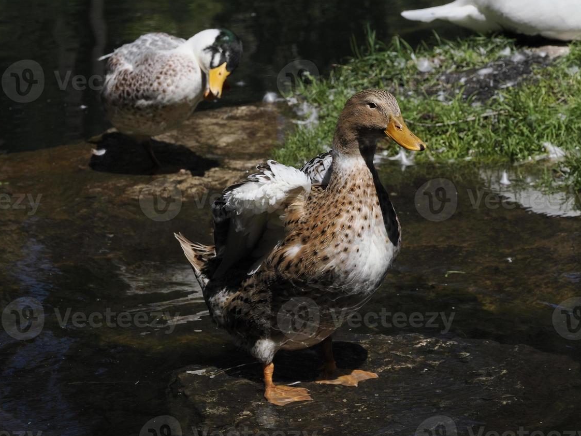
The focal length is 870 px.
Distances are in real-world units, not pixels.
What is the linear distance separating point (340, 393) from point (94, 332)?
1652 mm

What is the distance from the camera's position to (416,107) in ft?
25.8

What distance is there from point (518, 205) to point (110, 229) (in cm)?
302

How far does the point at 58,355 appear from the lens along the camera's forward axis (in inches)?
191

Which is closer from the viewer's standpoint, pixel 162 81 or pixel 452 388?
pixel 452 388

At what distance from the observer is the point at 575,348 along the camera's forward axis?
452cm

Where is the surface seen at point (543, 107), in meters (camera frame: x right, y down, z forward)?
(2.17, -0.95, 7.44)

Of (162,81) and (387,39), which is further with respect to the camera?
(387,39)

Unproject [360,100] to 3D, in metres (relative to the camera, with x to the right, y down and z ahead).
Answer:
(0.32, -0.53, 3.92)

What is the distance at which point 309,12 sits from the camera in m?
12.7

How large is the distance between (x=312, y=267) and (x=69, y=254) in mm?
2763

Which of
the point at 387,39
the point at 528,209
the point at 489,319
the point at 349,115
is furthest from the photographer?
the point at 387,39

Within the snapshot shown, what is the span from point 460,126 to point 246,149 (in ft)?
6.30

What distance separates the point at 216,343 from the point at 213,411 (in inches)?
34.3

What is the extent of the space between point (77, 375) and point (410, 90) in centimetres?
488

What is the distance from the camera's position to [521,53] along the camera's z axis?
28.1 feet

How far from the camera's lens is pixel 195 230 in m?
6.41

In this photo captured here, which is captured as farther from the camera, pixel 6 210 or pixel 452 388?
pixel 6 210

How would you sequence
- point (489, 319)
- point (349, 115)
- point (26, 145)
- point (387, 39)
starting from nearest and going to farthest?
1. point (349, 115)
2. point (489, 319)
3. point (26, 145)
4. point (387, 39)

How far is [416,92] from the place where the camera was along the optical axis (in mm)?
8347

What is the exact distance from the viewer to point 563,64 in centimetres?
813

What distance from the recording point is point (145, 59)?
7.37m

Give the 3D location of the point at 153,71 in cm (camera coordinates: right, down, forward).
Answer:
(-114, -122, 723)
